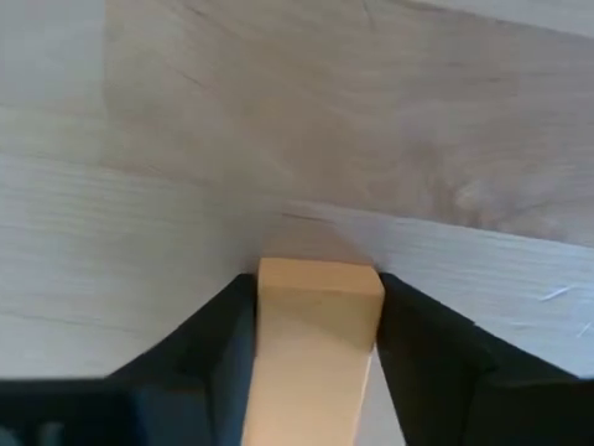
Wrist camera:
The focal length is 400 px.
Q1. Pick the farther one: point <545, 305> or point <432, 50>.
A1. point <545, 305>

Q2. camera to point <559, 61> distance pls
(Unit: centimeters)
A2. 8.4 cm

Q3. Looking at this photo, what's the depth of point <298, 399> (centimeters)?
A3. 9.7 cm

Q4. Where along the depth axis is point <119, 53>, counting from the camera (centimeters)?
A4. 7.8 cm

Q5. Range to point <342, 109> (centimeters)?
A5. 8.4 cm

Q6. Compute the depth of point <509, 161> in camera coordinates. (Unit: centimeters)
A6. 9.1 cm

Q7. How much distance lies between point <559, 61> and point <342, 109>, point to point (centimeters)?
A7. 4.6 cm

